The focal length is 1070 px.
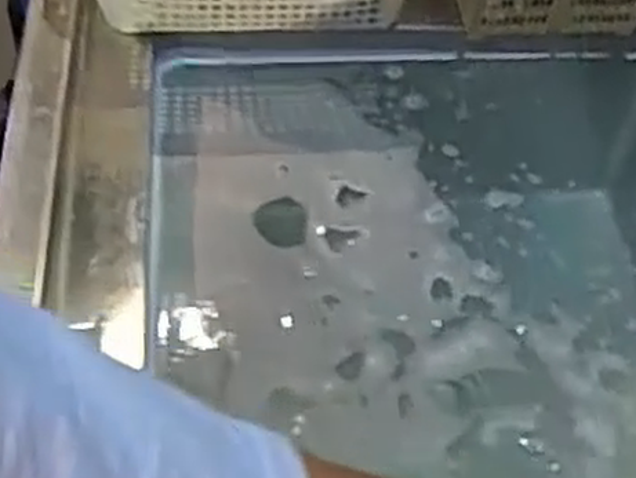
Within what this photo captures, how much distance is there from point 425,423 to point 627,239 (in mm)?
256

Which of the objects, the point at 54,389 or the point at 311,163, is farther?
the point at 311,163

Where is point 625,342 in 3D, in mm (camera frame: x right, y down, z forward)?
(246, 83, 849)

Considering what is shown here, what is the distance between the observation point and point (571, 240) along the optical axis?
91.2 cm

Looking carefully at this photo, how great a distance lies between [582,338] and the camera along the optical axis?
0.849 metres

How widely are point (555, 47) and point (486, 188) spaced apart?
20.3 cm

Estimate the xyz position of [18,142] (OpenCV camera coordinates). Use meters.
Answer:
(-0.225, -0.074, 0.827)

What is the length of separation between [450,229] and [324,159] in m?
0.132

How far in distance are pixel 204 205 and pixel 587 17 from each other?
1.355 ft

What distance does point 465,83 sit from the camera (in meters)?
1.041

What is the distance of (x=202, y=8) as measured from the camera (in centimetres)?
96.4

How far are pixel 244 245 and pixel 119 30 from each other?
247 mm

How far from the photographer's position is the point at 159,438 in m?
0.375

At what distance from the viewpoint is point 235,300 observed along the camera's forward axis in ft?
2.860

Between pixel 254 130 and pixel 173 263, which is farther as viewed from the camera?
pixel 254 130

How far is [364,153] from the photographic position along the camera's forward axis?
96.7 centimetres

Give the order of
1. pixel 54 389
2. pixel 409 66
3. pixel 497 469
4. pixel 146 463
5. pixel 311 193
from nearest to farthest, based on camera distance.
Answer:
pixel 54 389
pixel 146 463
pixel 497 469
pixel 311 193
pixel 409 66

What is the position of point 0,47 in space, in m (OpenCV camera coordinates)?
(-0.494, -0.301, 1.704)

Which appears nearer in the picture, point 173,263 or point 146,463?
point 146,463

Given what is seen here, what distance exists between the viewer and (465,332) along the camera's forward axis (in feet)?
2.785

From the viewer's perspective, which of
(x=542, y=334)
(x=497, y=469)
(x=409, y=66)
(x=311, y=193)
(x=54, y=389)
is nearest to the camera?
(x=54, y=389)

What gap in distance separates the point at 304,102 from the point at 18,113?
287 mm

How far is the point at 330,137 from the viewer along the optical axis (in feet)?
3.226
